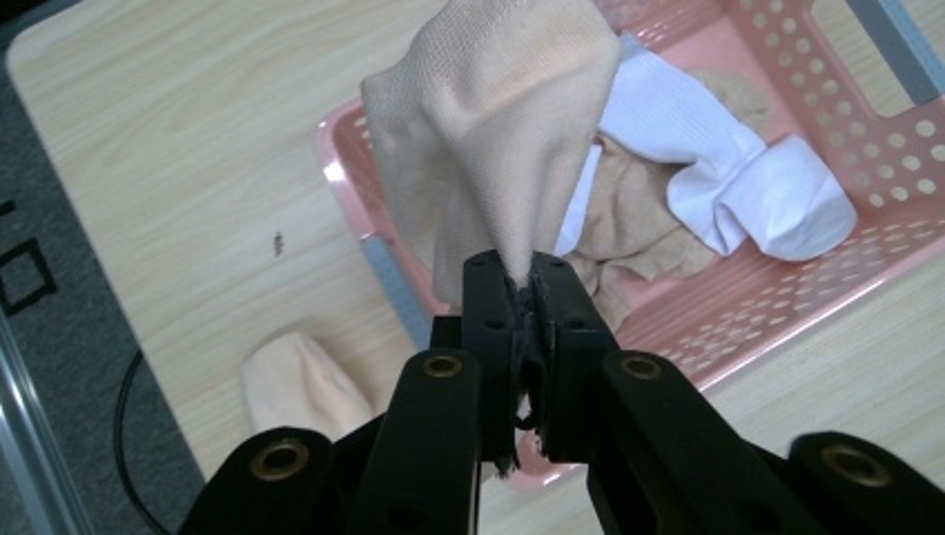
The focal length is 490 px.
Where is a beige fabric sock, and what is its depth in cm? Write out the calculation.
Location: (304, 395)
Edge pixels: (251, 422), (339, 369)
Span in the image = √((339 - 251)² + (422 - 369)²) = 103 px
Actual span ≈ 6.1 cm
Distance from the camera = focal length · actual span / span in the image = 490 · 6.1 / 103 = 29.0 cm
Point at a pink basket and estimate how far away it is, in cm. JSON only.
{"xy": [709, 317], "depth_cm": 30.4}
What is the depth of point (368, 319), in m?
0.319
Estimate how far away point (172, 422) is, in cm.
92.5
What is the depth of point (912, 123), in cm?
26.2
